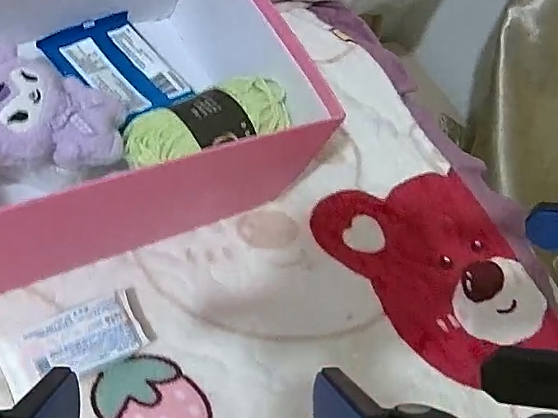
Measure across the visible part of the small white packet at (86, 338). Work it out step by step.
Real span ≈ 9.3 cm
Edges: (3, 375), (140, 315)
Apparent span = √((140 − 3)² + (375 − 315)²) = 150 px
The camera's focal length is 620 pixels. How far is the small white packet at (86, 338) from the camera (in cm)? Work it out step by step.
Depth = focal length × real span / apparent span = 620 × 9.3 / 150 = 38.4 cm
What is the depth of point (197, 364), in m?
0.395
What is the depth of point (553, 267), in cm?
85.9
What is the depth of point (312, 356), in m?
0.417
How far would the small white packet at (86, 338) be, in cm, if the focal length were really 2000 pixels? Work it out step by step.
Depth = focal length × real span / apparent span = 2000 × 9.3 / 150 = 124.0 cm
